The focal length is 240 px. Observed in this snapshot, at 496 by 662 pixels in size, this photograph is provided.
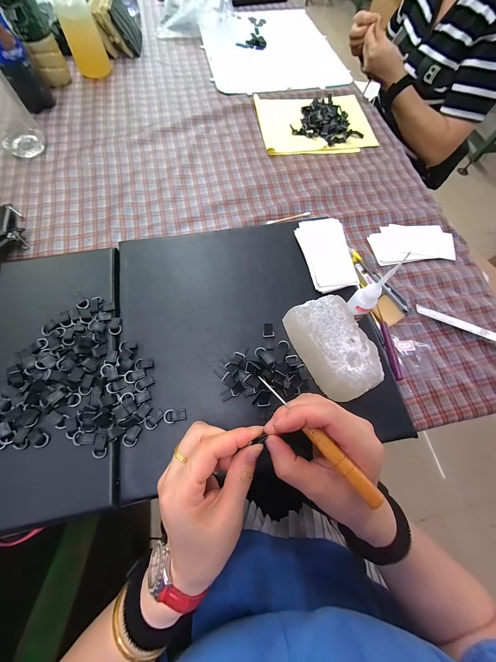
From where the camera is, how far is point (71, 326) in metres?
0.278

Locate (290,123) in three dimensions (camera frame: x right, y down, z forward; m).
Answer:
(0.078, -0.387, 0.444)

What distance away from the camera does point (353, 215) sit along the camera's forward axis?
37.7 centimetres

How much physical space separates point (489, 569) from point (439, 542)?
148mm

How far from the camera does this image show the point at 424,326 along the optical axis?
12.71 inches

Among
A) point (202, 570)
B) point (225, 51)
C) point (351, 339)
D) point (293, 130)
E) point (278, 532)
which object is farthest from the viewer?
point (225, 51)

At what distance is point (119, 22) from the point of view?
488mm

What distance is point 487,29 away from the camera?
473 millimetres

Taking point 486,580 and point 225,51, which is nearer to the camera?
point 225,51

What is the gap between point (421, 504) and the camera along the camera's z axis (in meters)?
1.045

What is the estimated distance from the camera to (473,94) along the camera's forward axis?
1.787ft

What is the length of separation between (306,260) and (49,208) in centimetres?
39.8

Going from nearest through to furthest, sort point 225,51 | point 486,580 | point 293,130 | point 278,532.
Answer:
1. point 278,532
2. point 293,130
3. point 225,51
4. point 486,580

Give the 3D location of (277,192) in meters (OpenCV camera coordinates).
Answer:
(0.048, -0.230, 0.397)

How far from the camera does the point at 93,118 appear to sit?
0.442 metres

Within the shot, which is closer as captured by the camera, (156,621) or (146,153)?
(156,621)

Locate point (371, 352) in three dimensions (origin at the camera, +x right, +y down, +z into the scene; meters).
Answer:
(0.126, 0.022, 0.244)

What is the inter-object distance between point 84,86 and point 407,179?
65.0 centimetres

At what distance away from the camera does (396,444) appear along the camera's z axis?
1.130 metres

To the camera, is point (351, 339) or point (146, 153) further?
point (146, 153)

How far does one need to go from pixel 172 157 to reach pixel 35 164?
0.222 meters

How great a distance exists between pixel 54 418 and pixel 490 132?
2.141 meters

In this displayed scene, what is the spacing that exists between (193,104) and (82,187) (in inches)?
11.15
